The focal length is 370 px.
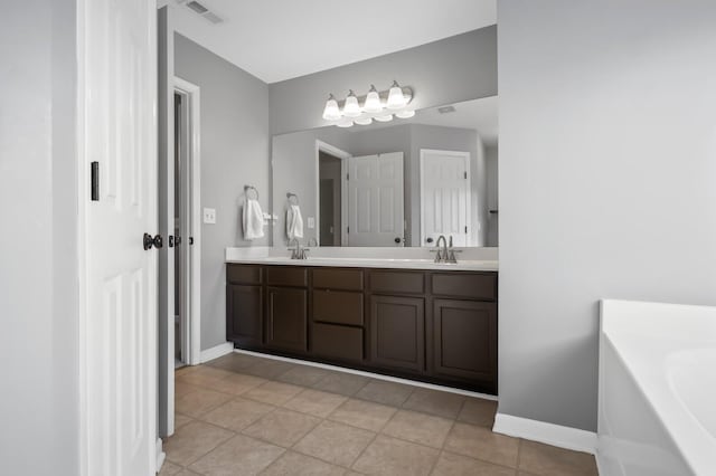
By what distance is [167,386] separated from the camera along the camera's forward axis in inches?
66.7

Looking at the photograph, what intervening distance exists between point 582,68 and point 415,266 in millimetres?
1374

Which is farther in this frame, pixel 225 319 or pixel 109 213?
pixel 225 319

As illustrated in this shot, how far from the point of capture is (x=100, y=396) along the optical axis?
893 millimetres

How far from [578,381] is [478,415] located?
0.60 metres

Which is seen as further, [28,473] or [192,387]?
[192,387]

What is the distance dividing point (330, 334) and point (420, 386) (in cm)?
73

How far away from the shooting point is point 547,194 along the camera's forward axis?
174cm

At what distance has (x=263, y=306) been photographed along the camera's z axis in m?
3.01

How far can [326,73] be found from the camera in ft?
10.9

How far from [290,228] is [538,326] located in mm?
2325

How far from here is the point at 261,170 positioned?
11.5 feet

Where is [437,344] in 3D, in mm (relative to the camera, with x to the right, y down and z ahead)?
(511, 682, 2332)

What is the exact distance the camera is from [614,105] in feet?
5.32

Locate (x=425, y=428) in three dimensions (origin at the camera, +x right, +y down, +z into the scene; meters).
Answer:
(0.35, 0.99, 1.90)

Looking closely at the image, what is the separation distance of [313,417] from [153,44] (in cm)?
190

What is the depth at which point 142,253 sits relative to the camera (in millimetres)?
1256

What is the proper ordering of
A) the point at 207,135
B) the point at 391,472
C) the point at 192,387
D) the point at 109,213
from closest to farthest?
the point at 109,213 < the point at 391,472 < the point at 192,387 < the point at 207,135

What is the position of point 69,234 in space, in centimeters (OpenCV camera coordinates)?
(-62, -1, 79)

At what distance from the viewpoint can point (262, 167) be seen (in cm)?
352

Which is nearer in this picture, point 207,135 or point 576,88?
point 576,88

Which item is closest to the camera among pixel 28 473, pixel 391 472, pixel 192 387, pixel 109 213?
pixel 28 473

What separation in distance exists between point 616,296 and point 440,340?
1022 mm
